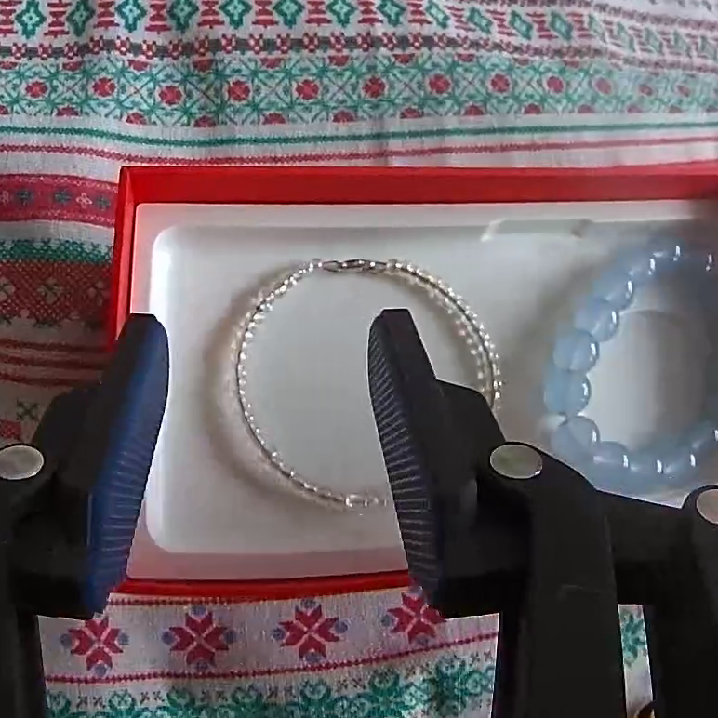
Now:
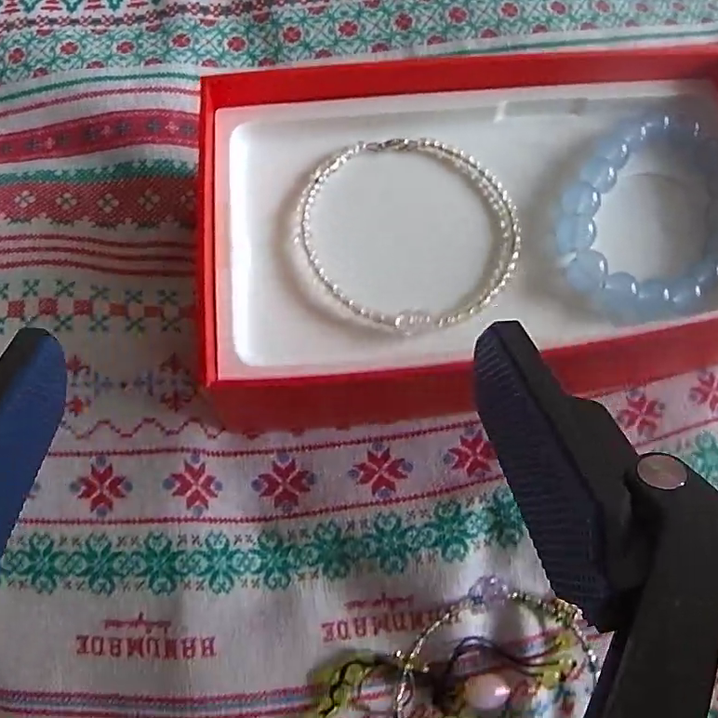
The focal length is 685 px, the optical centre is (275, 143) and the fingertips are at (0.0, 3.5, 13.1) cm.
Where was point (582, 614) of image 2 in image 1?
out of view
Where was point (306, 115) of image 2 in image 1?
[251, 221]
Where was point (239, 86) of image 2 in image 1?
[170, 178]
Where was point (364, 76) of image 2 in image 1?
[327, 179]
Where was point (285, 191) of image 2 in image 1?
[219, 318]
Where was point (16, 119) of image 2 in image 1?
out of view
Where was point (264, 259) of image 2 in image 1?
[188, 407]
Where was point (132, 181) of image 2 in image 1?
[32, 264]
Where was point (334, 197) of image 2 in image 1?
[278, 330]
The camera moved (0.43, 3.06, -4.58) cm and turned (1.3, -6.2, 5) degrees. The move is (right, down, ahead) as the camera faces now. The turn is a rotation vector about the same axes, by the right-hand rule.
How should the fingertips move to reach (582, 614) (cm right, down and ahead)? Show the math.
In image 1: out of view, so can't triangulate
Depth ≈ 15.0 cm
Right of the camera ≈ 9.0 cm
Down from the camera ≈ 13.8 cm
From the fingertips = (right, down, depth) - fingertips = (9.0, 13.8, 15.0) - (0.0, 3.5, 13.1) = (9.0, 10.3, 1.9) cm
Would the fingertips close on that exact spot? no
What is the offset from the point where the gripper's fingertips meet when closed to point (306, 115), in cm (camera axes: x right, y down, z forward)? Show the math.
In image 1: (251, 221)
Lens distortion: small
Corrected for the turn = (251, 221) rotated by (-1.3, 6.2, -5) degrees = (333, 236)
Shift in y = 236 - 115 = 121 px
Pixels from centre = 236 - 143 = 93 px
Depth = (focal length × move down - pixels from centre × move ahead) / shift = (685 × 3.06 - 93 × (-4.58)) / 121 = (2096.1 - (-425.94)) / 121 = 2522.04 / 121 = 20.8 cm
Right of the camera = (x - centre x) × depth / focal length = (306 - 275) × 20.8 / 685 = 0.9 cm
Down from the camera = (y - centre y) × depth / focal length = (115 - 143) × 20.8 / 685 = -0.9 cm
From the fingertips = (right, down, depth) - fingertips = (0.9, -0.9, 20.8) - (0.0, 3.5, 13.1) = (0.9, -4.4, 7.7) cm
Would the fingertips close on that exact spot? no
